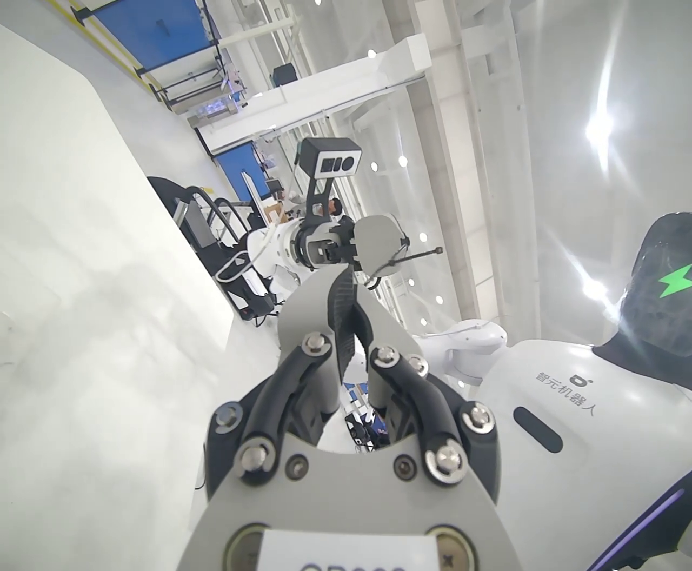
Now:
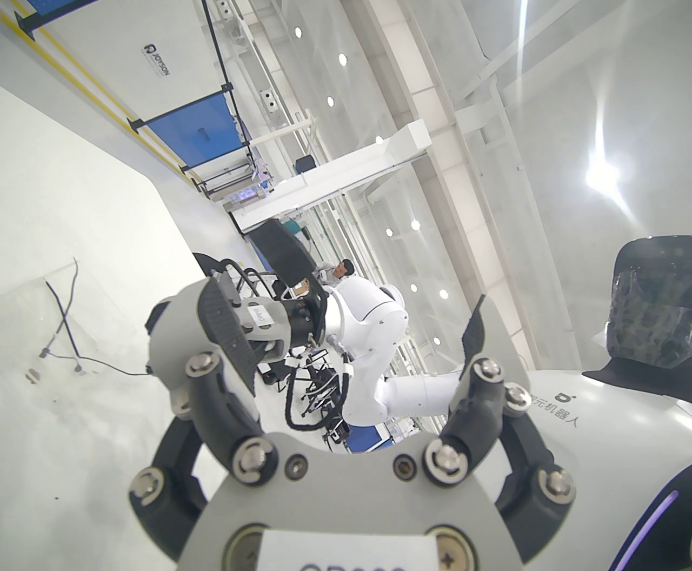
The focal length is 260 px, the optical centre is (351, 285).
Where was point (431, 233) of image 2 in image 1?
[418, 171]
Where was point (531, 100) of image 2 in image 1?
[545, 31]
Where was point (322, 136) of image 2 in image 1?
[306, 41]
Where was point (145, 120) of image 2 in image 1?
[92, 9]
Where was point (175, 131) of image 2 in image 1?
[130, 23]
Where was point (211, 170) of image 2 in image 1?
[173, 75]
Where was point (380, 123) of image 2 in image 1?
[374, 32]
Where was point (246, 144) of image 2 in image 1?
[215, 43]
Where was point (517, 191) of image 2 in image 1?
[514, 134]
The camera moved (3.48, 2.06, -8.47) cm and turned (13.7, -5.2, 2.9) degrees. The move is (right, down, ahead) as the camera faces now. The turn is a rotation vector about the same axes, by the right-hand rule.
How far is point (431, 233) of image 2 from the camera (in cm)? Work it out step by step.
In image 1: (418, 171)
Lens distortion: small
Corrected for the turn = (418, 171) rotated by (-13.7, 5.2, -2.9) degrees = (434, 234)
Disparity in x = 434 − 431 = 3 px, too small to triangulate
Depth by eye ≈ 497.4 cm
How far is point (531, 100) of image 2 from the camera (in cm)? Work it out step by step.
In image 1: (545, 31)
Lens distortion: too large to triangulate
Depth by eye ≈ 281.9 cm
